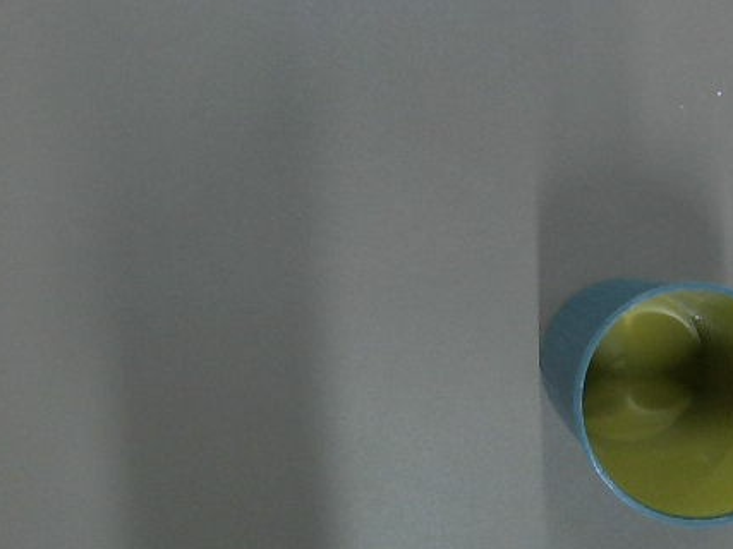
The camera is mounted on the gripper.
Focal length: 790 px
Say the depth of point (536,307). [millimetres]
362mm.
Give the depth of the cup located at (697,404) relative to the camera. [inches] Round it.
14in.
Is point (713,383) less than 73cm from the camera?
Yes.
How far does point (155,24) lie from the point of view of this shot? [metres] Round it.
0.37m.
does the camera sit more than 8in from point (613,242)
Yes.
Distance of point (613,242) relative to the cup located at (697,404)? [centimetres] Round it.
8cm.
